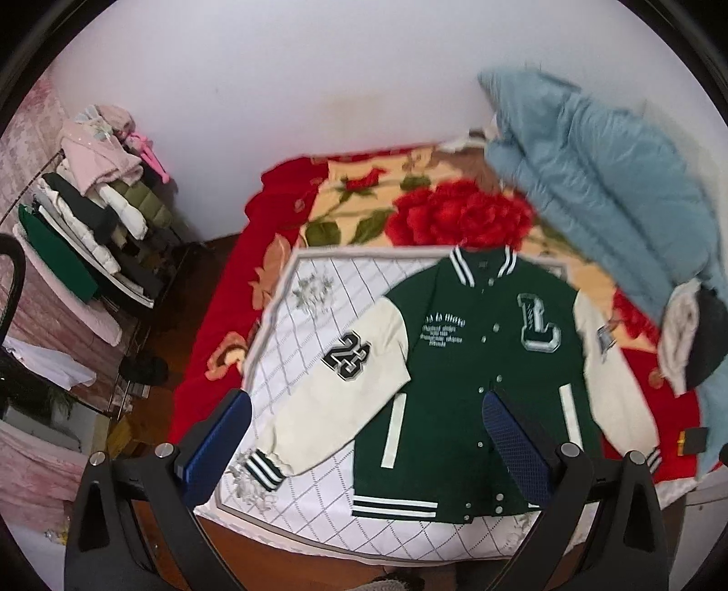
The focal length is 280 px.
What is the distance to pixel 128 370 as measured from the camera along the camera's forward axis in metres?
1.09
